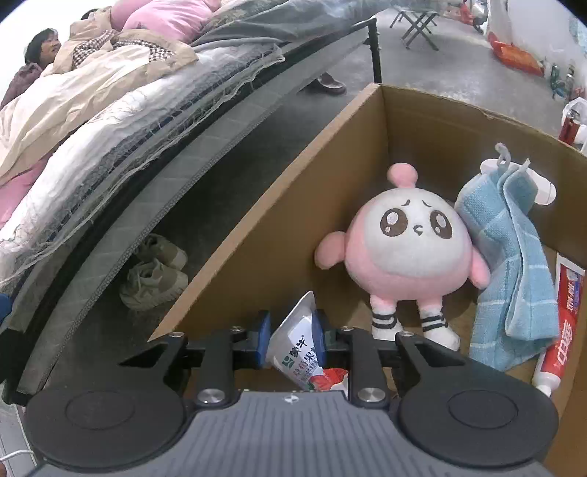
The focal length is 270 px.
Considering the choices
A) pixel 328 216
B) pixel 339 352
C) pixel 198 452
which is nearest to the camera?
pixel 198 452

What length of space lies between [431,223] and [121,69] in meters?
0.538

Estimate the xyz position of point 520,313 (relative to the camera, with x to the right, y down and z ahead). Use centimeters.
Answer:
(14.5, 4.2, 12.6)

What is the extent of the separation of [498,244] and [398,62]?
1557 mm

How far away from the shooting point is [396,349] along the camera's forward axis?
8.1 centimetres

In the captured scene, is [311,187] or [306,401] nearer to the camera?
[306,401]

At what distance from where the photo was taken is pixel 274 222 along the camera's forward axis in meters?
0.146

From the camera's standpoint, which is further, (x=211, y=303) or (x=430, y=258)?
(x=430, y=258)

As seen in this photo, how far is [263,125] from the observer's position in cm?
106.5

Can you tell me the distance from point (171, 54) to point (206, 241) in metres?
0.563

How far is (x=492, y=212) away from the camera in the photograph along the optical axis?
143mm

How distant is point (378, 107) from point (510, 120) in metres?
0.106

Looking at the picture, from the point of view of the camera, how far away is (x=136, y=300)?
68.7 cm

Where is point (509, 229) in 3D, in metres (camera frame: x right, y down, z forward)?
(0.141, -0.013, 0.138)

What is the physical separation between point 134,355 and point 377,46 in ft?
4.170

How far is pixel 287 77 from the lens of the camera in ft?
2.100

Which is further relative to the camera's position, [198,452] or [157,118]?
[157,118]

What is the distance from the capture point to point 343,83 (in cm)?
110.5

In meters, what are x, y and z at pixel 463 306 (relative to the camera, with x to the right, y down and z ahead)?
(0.132, 0.046, 0.179)

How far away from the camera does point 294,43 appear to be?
49.0 centimetres

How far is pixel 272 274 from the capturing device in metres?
0.160

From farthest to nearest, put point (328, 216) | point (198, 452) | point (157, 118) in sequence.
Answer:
point (157, 118) > point (328, 216) > point (198, 452)

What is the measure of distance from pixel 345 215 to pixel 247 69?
41.6 centimetres
